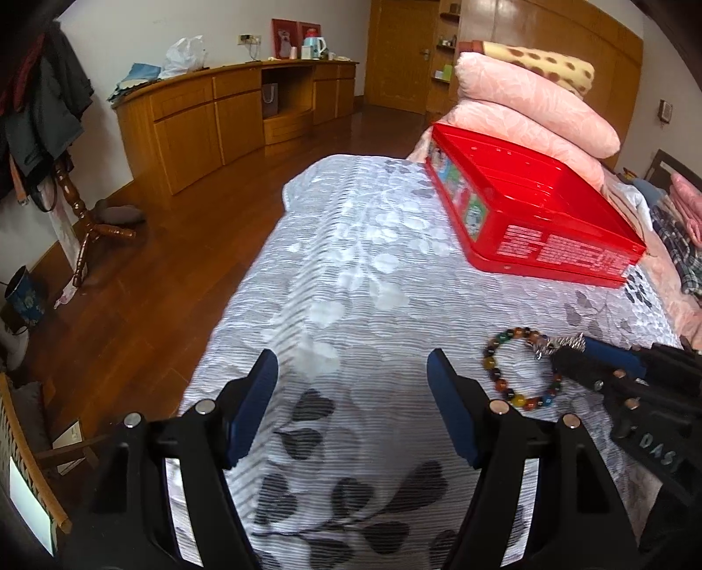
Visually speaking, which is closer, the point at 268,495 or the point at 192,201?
the point at 268,495

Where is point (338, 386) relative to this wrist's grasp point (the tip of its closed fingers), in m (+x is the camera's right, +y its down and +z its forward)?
(-0.007, 0.015, 0.002)

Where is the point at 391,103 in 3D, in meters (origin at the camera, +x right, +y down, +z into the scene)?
(0.544, -2.631, 3.167)

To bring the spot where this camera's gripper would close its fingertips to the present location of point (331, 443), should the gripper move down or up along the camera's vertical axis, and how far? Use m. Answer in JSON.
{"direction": "down", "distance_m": 0.038}

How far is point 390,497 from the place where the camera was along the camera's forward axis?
95 millimetres

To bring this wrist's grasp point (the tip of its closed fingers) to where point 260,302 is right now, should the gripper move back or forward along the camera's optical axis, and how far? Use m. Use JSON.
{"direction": "forward", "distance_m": 0.035}

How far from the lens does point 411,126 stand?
2.371 meters

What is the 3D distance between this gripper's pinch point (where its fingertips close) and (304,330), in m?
0.037

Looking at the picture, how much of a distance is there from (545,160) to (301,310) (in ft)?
1.404

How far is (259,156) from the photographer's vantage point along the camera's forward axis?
4.893 feet

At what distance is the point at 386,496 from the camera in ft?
0.311

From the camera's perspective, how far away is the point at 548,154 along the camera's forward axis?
64.9 cm

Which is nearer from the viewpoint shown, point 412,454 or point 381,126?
point 412,454

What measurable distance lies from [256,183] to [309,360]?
4.439 ft

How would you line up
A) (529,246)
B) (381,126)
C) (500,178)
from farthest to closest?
(381,126), (500,178), (529,246)

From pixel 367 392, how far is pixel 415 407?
2.7 cm

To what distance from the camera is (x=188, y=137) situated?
1.001 metres

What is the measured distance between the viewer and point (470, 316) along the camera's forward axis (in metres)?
0.170

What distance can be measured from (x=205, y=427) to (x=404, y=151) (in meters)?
2.012

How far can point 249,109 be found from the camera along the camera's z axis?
125.9 centimetres

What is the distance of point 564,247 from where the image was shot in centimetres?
17.4

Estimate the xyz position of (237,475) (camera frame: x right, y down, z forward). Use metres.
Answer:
(-0.053, 0.086, 0.094)

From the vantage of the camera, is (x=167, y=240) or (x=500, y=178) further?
(x=167, y=240)

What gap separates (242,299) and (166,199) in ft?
4.523

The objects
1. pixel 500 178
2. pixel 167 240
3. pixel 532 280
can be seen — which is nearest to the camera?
pixel 532 280

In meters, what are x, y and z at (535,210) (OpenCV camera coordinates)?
(0.130, -0.055, 0.155)

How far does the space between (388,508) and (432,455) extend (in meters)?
0.034
